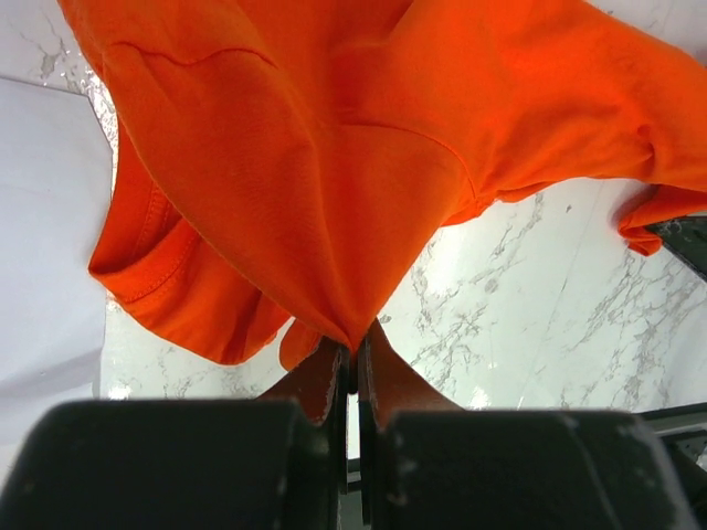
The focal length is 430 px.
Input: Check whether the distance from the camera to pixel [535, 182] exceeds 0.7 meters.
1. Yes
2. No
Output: 2
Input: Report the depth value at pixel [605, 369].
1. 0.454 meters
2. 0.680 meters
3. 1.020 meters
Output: 1
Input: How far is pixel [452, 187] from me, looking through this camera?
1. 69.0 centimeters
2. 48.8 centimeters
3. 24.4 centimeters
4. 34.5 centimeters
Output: 3
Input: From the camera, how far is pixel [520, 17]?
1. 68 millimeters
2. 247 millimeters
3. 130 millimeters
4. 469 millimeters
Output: 2
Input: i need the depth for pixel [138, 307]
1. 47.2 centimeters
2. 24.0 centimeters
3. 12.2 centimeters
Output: 2
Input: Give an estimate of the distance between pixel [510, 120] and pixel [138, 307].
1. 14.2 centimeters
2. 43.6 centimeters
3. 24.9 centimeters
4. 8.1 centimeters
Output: 3
